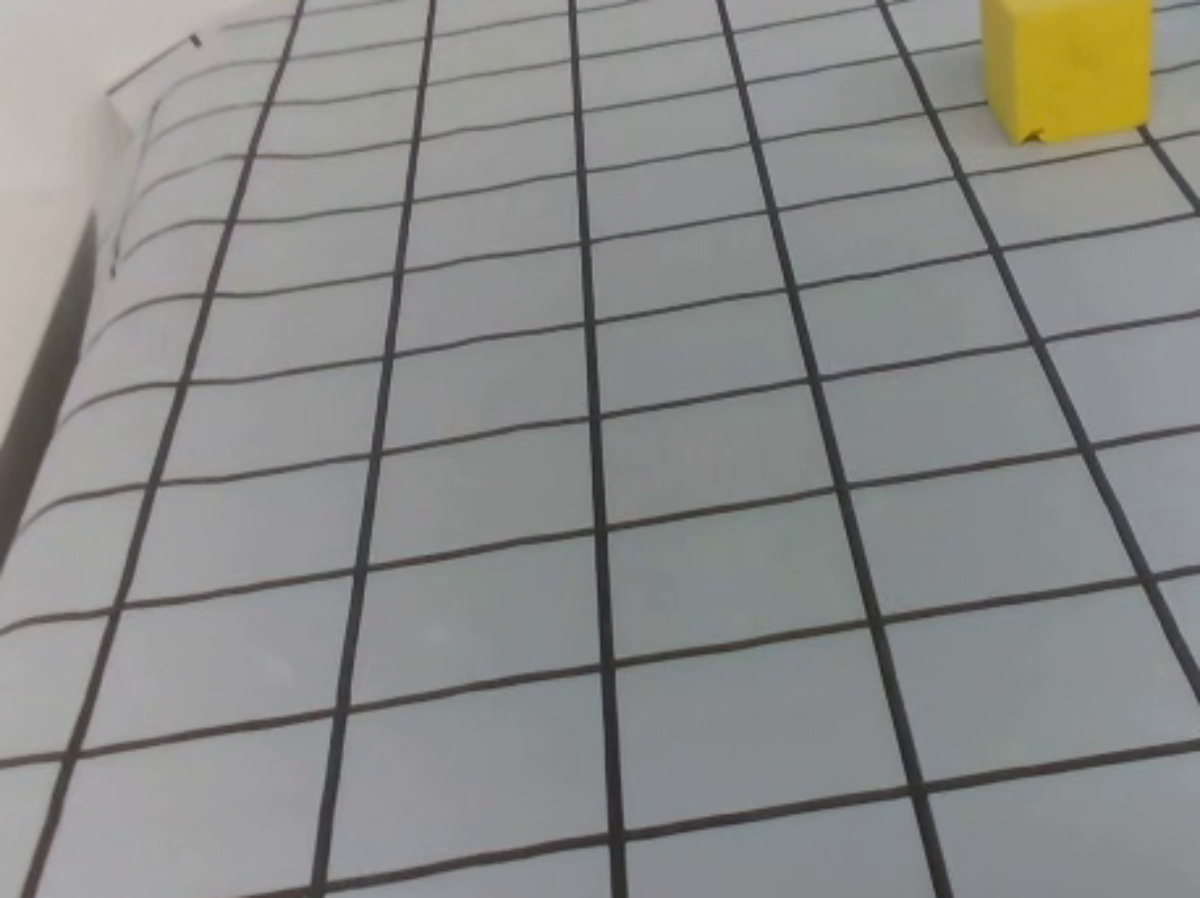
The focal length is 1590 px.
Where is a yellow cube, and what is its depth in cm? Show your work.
Location: (1067, 40)
Edges: (984, 49), (1151, 40)
Size in the image = √((1151 − 984)² + (49 − 40)²) = 167 px
Real size ≈ 4.4 cm
Distance = focal length × real size / size in the image = 1590 × 4.4 / 167 = 41.9 cm
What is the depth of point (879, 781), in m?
0.263
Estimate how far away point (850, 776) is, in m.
0.265
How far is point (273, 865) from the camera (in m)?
0.267
